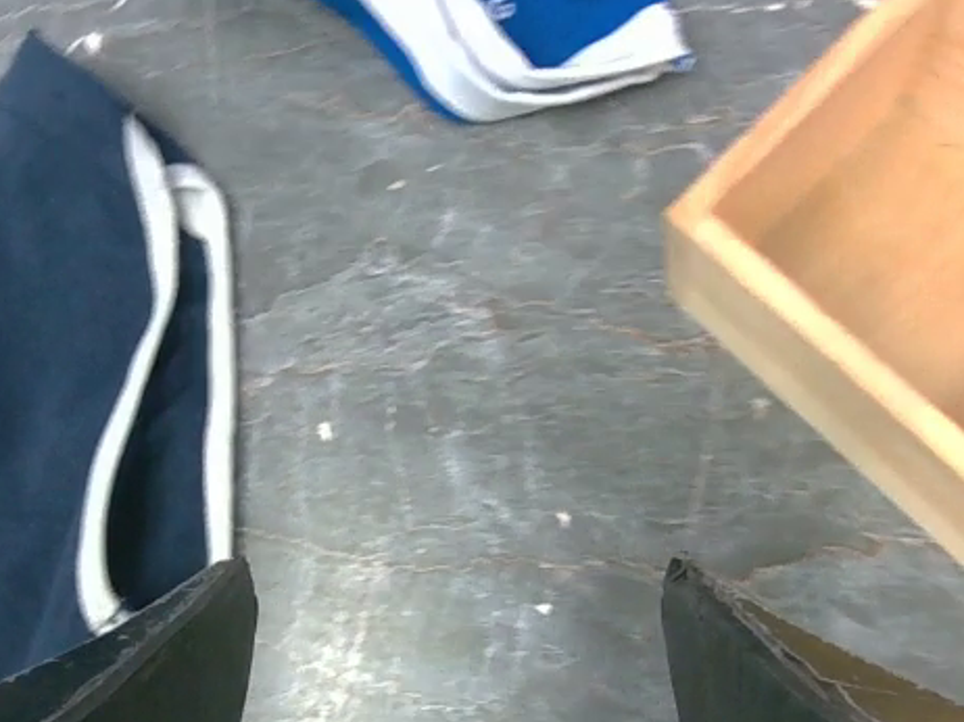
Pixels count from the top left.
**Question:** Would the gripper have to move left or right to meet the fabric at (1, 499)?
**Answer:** left

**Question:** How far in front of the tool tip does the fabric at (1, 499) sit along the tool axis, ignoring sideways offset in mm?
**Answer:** approx. 81 millimetres

